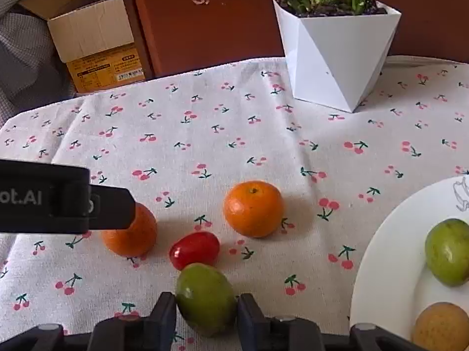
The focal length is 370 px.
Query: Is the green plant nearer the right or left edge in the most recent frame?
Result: Right
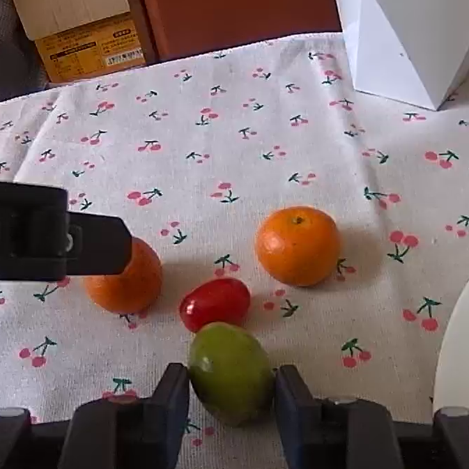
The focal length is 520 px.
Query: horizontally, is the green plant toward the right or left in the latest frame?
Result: Right
